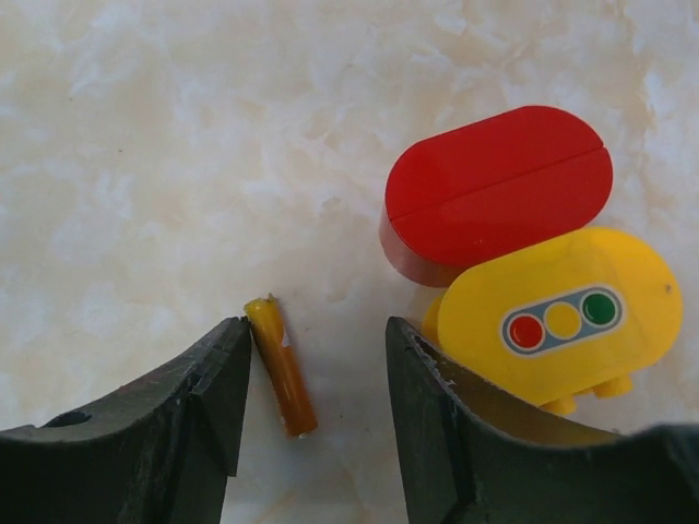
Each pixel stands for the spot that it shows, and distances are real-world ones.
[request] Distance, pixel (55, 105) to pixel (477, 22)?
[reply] approx 15.9 cm
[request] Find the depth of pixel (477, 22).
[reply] Looks like 17.4 cm.
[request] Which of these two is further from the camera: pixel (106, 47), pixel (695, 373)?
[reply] That's pixel (106, 47).
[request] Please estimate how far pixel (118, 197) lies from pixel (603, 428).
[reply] Looks like 17.2 cm.
